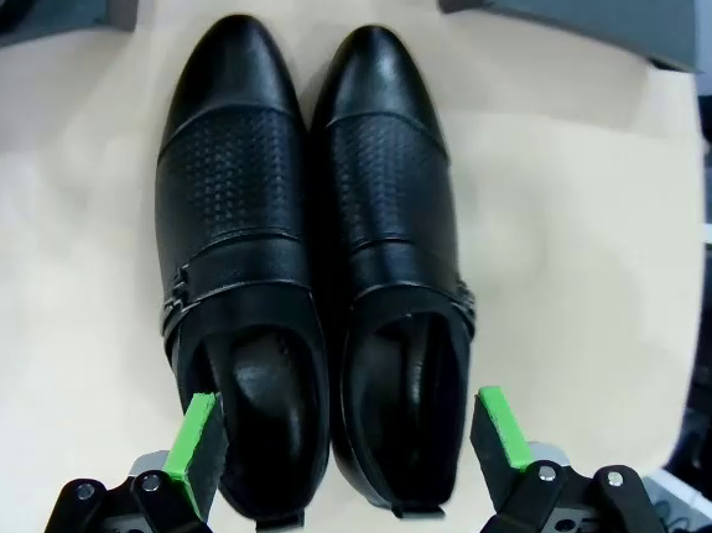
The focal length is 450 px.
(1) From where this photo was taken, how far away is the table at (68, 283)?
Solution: 23.9 centimetres
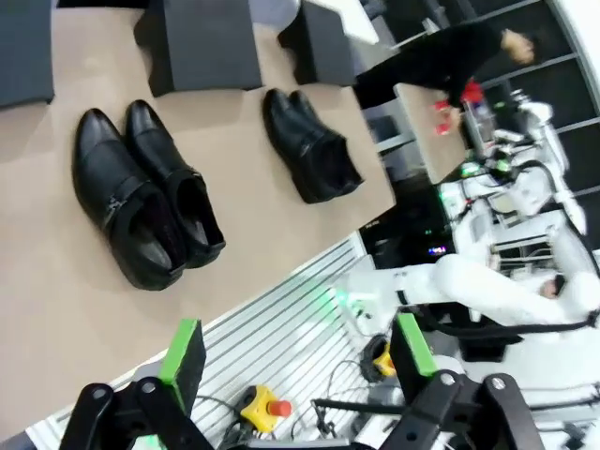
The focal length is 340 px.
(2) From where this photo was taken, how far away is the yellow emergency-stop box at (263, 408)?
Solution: 62.9 centimetres
